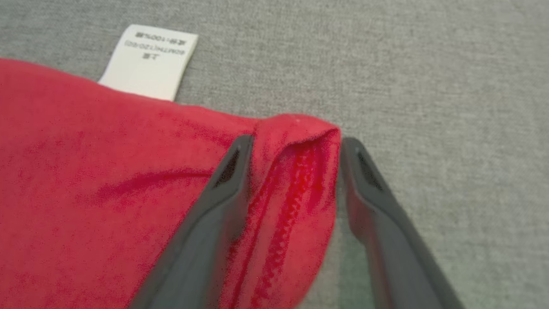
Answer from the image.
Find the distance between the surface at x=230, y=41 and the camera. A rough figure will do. 11cm, roughly.
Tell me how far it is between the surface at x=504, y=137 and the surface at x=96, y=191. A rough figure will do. Just about 13cm.
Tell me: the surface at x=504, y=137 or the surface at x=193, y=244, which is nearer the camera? The surface at x=193, y=244 is closest.
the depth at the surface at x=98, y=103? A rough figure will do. Estimated at 10cm.
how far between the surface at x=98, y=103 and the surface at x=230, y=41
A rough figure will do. About 5cm.
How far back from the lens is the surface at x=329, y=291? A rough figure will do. I'd estimate 9cm.
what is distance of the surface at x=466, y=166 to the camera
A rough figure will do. I'd say 10cm.
